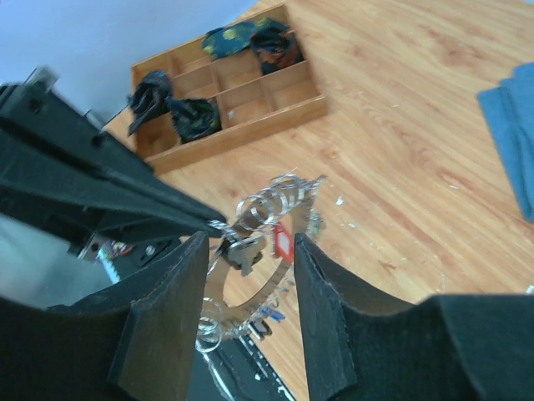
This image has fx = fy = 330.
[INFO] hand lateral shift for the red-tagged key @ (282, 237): 0.02m to the right
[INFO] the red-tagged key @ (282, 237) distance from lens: 0.23m
